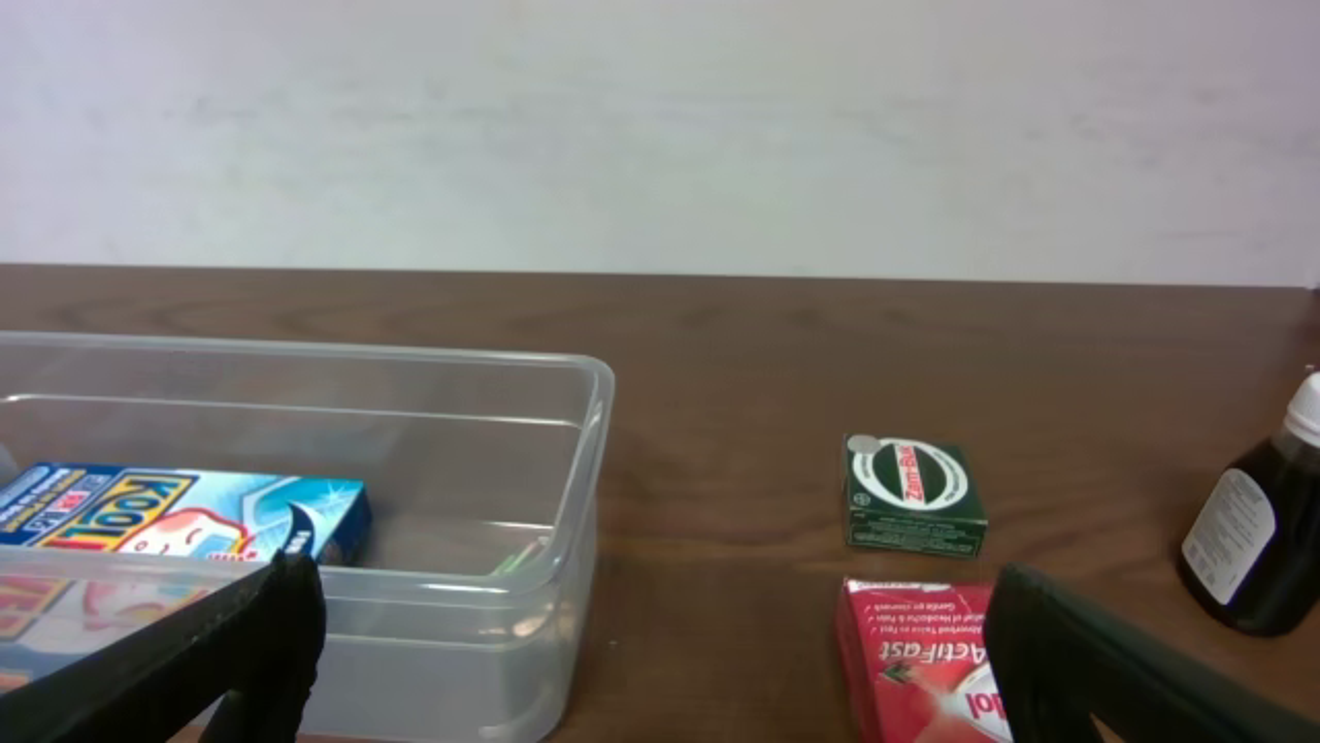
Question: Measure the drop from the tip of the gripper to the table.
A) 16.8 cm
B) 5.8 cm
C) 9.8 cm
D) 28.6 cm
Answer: A)

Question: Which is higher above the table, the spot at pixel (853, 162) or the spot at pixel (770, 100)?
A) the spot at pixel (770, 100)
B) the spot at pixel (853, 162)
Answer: A)

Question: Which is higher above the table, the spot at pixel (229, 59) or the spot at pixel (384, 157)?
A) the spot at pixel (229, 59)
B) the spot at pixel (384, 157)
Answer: A)

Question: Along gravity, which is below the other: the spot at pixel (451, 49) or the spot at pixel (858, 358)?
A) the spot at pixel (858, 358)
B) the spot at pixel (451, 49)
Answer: A)

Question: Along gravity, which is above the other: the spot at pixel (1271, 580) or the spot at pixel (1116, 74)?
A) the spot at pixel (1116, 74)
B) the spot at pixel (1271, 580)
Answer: A)

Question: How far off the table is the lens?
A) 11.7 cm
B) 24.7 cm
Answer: B)

